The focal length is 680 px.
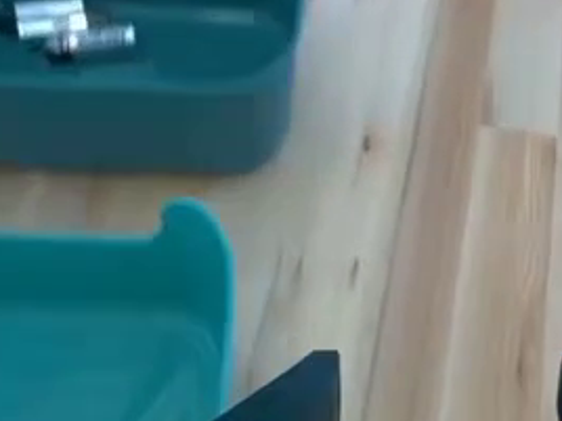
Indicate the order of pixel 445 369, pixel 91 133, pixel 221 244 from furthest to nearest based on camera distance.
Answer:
pixel 91 133, pixel 445 369, pixel 221 244

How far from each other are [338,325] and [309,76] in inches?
6.07

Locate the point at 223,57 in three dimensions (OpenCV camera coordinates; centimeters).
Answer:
(-3.0, -8.5, 39.9)

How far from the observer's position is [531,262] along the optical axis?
31.9cm

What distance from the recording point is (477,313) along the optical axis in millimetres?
308

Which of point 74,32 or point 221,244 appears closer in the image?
point 221,244

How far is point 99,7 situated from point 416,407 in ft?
0.95

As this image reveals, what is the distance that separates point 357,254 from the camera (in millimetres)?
330

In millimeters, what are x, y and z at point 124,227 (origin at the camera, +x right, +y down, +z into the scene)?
(-74, 9, 348)

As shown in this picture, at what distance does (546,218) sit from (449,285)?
6.6cm

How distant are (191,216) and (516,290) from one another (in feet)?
0.52

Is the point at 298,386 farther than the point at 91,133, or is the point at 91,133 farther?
the point at 91,133

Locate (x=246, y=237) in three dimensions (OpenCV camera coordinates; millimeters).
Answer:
(-15, 14, 339)

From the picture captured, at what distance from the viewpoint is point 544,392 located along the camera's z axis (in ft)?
0.93

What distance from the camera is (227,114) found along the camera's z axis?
11.98 inches

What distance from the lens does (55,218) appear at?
35.3 cm

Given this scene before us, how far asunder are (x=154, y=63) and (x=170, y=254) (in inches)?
6.14

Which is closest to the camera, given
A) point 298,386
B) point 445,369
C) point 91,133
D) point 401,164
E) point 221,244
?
point 298,386

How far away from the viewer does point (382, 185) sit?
1.150 ft

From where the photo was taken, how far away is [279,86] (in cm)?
30.5

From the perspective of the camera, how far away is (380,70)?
395 mm

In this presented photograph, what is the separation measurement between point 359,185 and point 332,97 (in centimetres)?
6.1

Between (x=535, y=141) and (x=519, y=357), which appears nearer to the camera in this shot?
(x=519, y=357)
